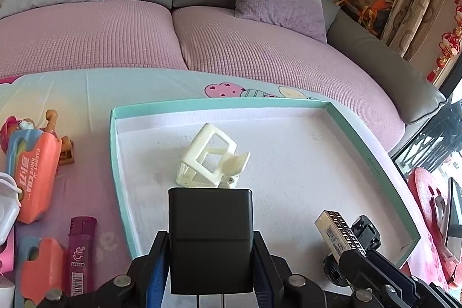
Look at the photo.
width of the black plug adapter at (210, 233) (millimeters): 38
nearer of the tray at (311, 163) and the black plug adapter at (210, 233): black plug adapter
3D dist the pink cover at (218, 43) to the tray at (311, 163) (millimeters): 335
